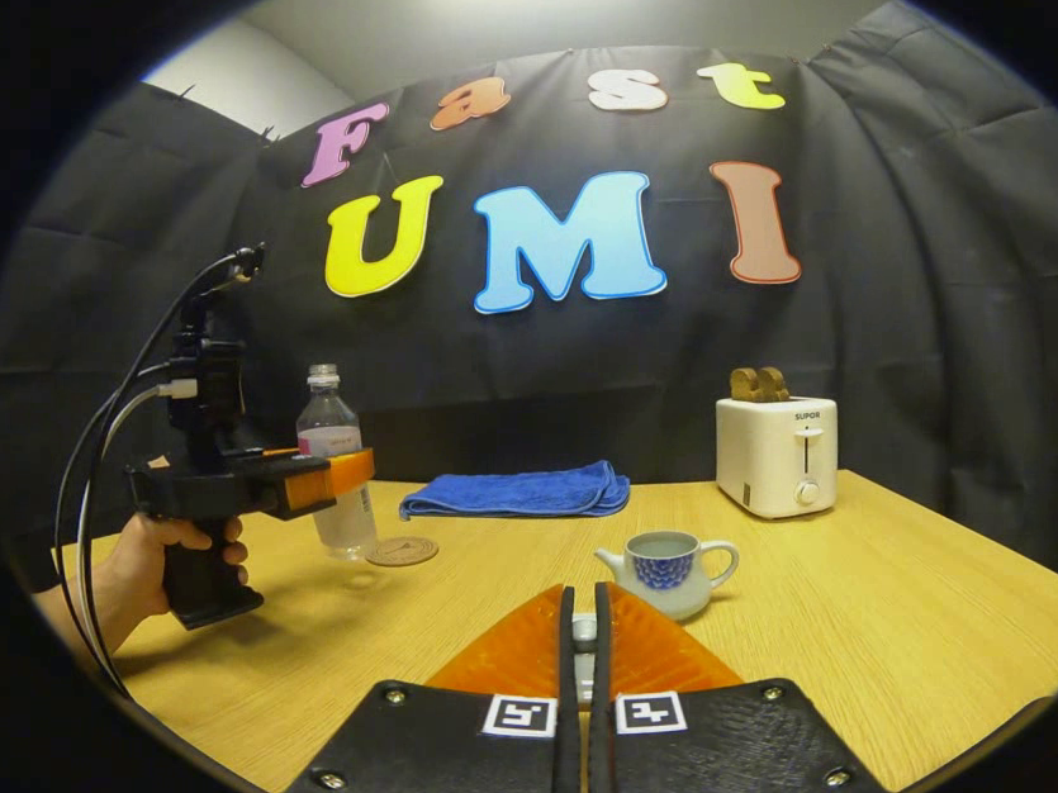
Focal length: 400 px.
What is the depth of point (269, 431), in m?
0.731
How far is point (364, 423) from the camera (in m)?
0.751
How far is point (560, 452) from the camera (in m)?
0.709
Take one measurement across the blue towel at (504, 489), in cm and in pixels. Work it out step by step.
Real size ≈ 34.1 cm
Opposite edges: (415, 492), (629, 487)
Apparent size = √((629 − 415)² + (492 − 487)²) = 214 px
